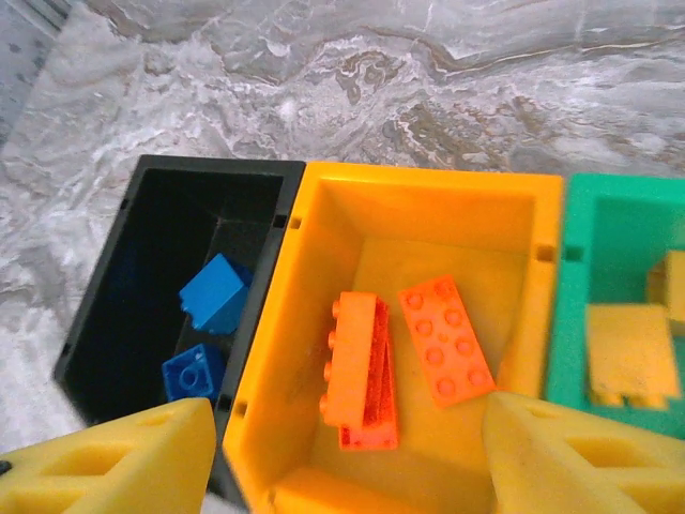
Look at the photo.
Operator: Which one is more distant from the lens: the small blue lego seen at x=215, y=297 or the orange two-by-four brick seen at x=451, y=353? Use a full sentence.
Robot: Between the orange two-by-four brick seen at x=451, y=353 and the small blue lego seen at x=215, y=297, the one that lies farther from the camera is the small blue lego.
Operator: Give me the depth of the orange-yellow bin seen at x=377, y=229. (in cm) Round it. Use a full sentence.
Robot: From the lens, the orange-yellow bin seen at x=377, y=229 is about 25 centimeters away.
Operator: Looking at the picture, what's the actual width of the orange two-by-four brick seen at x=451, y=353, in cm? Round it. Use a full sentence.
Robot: In reality, the orange two-by-four brick seen at x=451, y=353 is 3 centimeters wide.
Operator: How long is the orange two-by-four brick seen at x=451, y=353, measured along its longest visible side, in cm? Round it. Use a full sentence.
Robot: In real life, the orange two-by-four brick seen at x=451, y=353 is about 6 centimeters long.
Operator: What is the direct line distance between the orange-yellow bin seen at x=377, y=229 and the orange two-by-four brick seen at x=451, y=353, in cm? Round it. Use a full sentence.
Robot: The distance separating the orange-yellow bin seen at x=377, y=229 and the orange two-by-four brick seen at x=451, y=353 is roughly 8 centimeters.
